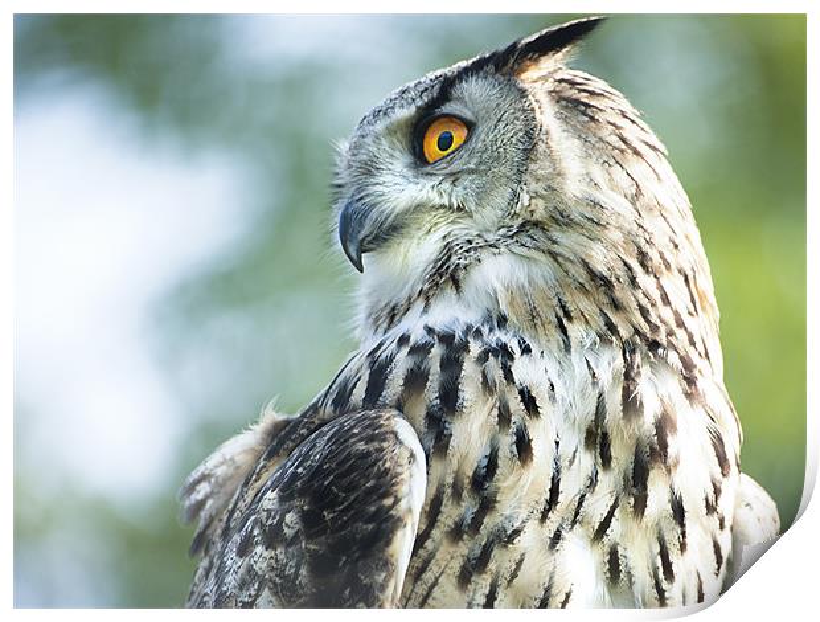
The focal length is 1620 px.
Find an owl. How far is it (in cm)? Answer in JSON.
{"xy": [499, 373], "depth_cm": 74.6}
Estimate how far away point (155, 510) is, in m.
0.980
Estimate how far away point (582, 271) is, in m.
0.762
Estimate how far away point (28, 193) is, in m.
0.867
